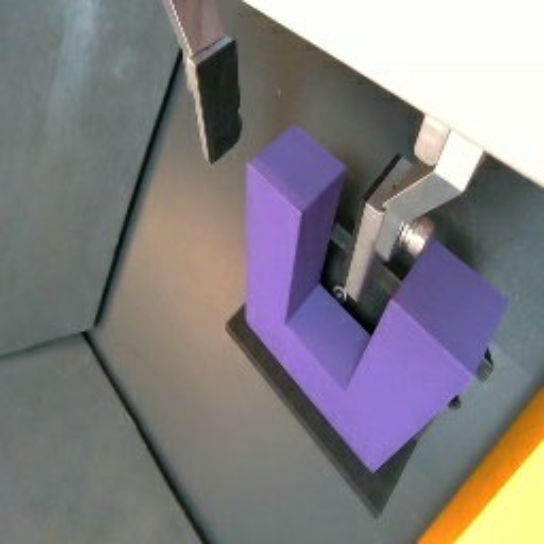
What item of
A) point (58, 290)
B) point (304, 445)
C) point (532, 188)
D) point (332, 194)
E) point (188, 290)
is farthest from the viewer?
point (58, 290)

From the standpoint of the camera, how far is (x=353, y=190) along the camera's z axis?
8.24 inches

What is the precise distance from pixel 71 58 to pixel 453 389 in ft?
1.007

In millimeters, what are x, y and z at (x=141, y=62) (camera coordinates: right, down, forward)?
(-101, -127, 267)

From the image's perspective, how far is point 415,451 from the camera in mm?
197

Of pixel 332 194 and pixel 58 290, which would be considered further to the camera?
pixel 58 290

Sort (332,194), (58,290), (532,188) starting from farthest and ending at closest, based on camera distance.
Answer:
(58,290) > (532,188) > (332,194)

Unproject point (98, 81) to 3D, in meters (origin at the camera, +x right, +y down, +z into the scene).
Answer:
(-0.136, -0.116, 0.268)

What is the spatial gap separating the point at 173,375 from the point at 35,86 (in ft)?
0.692

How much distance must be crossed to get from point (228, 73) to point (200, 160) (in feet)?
0.457

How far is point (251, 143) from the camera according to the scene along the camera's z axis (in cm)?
24.6

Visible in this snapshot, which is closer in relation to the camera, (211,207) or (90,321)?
(211,207)

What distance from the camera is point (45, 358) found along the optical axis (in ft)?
1.132

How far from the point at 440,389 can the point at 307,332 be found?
7.5 cm

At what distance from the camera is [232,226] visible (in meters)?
0.257

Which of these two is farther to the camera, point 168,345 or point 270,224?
point 168,345

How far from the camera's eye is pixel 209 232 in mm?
269

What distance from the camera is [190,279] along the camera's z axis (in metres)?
0.281

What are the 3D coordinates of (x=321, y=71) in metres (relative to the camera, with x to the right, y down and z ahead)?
(0.037, -0.099, 0.216)

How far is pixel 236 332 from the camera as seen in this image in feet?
0.702

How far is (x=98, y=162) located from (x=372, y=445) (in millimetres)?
272

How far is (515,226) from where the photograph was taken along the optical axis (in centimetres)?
16.8

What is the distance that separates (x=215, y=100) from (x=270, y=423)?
17.8 cm
